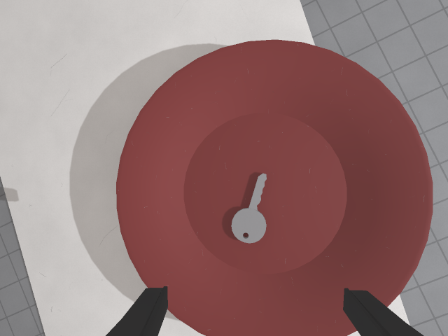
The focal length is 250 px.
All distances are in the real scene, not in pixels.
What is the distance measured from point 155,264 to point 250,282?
0.215ft

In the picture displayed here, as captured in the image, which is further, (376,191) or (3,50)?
(3,50)

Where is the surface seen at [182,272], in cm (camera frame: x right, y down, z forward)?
(-2.8, 7.2, 17.1)

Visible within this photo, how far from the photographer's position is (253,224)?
6.74 inches

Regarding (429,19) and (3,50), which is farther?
(3,50)

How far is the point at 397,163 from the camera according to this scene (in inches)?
6.00

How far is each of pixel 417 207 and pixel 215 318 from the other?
143 mm

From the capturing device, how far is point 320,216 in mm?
169

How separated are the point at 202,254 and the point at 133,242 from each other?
4.7 centimetres

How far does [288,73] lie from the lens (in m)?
0.162

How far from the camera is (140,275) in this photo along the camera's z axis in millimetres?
167

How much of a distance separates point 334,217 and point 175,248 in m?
0.111

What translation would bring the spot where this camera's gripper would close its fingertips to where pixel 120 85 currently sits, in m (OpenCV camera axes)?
(-0.089, -0.108, 0.102)

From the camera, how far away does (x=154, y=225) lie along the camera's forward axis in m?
0.174

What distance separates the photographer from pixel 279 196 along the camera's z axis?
17.2cm

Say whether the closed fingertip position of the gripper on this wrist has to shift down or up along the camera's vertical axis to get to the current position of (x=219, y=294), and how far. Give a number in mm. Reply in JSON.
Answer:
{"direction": "down", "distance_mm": 40}

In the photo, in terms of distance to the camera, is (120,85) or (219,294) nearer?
(219,294)

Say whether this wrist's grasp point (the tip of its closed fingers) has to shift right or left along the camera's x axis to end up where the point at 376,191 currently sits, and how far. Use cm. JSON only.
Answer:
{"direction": "right", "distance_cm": 8.5}

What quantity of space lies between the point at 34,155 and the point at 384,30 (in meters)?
0.273

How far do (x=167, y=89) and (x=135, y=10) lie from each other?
0.077m

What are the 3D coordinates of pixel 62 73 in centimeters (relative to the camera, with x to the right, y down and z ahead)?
(-12.6, -7.4, 19.6)

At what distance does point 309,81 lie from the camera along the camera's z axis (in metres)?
0.161

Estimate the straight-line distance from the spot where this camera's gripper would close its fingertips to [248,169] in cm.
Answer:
9.7

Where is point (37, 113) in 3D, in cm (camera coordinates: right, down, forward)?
(-14.7, -4.3, 19.8)

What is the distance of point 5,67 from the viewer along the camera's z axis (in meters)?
0.202
